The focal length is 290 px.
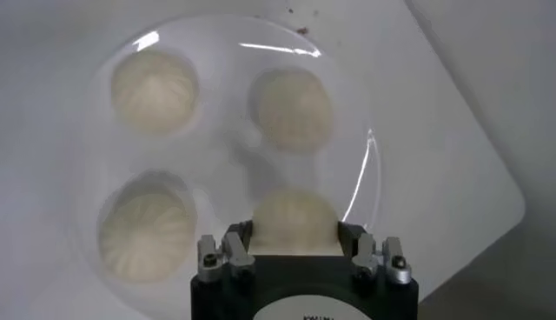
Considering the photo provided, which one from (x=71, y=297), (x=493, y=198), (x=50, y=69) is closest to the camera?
(x=71, y=297)

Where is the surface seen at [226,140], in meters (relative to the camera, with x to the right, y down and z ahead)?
(-0.059, -0.025, 0.311)

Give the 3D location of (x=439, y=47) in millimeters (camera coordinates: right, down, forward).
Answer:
(208, -153, 377)

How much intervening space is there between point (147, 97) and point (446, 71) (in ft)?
1.220

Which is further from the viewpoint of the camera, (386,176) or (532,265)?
(532,265)

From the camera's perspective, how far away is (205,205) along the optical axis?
300 mm

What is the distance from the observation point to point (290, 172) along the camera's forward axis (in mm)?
323

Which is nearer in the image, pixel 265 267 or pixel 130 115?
pixel 265 267

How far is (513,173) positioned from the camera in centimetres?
37.5

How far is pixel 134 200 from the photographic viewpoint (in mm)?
287

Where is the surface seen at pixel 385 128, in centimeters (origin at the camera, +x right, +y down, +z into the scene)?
(12.8, -4.3, 35.4)

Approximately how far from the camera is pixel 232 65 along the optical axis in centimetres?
31.9

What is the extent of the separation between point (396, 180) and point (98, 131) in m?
0.331

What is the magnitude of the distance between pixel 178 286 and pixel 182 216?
68 millimetres

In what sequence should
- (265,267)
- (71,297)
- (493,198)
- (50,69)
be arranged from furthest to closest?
(493,198), (50,69), (71,297), (265,267)

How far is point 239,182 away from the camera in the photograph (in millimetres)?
309

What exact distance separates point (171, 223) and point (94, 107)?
137 mm

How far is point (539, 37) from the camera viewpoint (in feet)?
0.925

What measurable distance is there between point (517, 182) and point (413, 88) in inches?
7.31

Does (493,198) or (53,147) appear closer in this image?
(53,147)

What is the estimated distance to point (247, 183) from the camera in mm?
311

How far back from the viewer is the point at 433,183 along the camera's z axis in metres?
0.358

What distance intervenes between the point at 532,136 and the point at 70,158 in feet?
1.661
